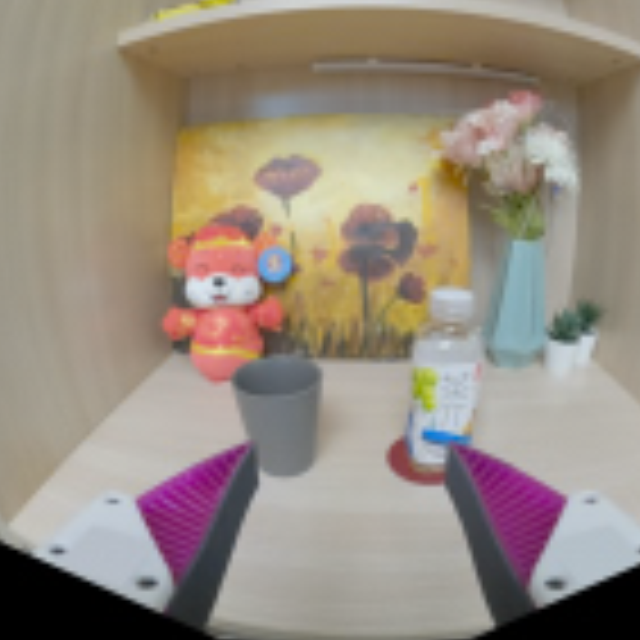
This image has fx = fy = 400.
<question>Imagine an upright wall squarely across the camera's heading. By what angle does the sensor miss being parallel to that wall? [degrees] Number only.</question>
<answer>19</answer>
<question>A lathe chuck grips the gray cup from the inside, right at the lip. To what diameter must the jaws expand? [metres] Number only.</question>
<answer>0.08</answer>
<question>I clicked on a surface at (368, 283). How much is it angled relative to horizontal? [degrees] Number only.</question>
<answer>78</answer>
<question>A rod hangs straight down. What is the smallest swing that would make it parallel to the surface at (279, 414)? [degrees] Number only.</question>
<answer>10</answer>
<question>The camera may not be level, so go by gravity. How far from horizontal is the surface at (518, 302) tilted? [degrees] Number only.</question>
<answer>87</answer>
